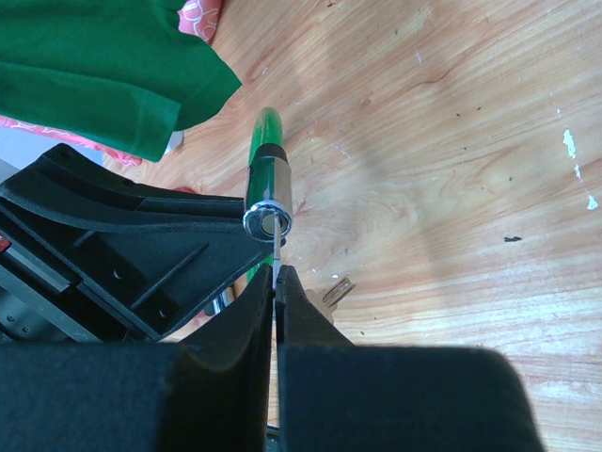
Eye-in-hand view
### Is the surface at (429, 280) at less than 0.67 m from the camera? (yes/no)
Yes

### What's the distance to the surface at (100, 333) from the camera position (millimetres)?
186 mm

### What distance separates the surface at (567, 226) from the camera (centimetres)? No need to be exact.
21 cm

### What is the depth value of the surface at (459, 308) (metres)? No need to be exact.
0.26 m

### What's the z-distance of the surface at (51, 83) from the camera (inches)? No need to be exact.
8 in

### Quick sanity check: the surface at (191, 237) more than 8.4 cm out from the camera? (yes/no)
Yes

